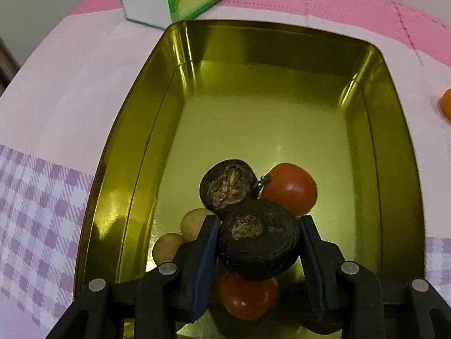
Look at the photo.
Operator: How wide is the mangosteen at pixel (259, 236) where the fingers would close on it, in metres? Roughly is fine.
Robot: 0.04 m.
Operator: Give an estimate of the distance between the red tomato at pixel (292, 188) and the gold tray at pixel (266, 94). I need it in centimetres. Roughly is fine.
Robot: 9 cm.
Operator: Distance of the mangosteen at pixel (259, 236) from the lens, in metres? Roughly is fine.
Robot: 0.10 m.
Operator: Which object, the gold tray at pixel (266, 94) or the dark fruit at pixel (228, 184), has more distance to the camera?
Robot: The gold tray.
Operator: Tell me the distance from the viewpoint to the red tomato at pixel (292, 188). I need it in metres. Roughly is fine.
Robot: 0.13 m.
